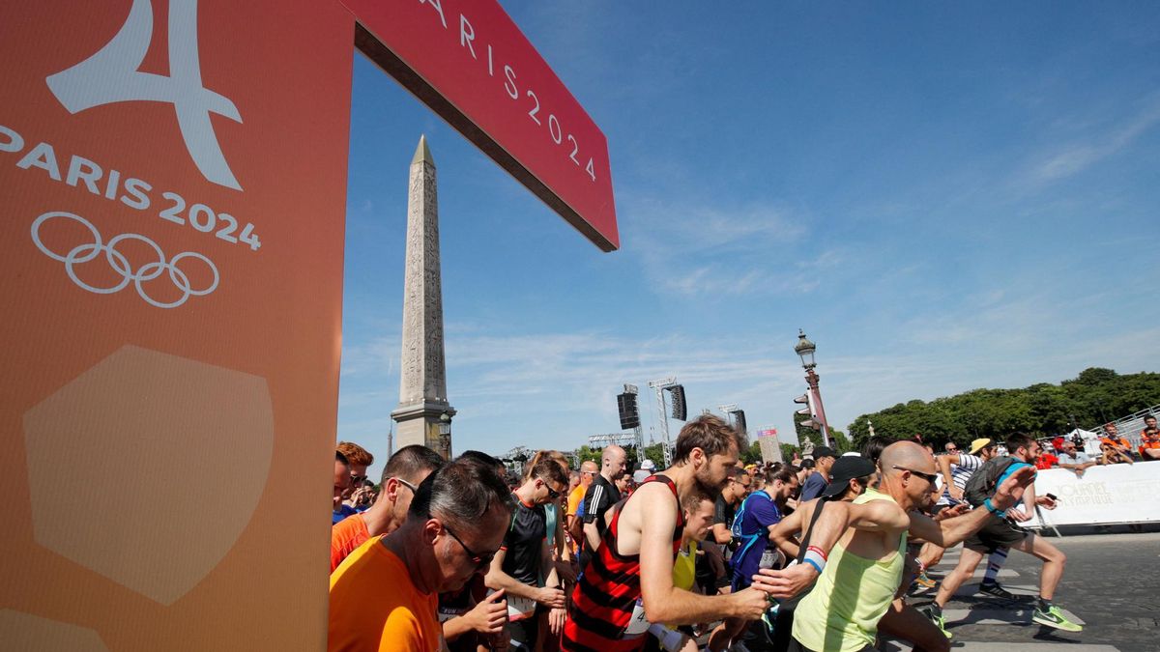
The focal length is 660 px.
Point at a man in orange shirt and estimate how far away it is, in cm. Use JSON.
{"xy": [420, 563], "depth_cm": 155.7}
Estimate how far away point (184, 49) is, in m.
1.257
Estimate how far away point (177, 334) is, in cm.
116.8
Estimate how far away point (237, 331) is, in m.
1.244
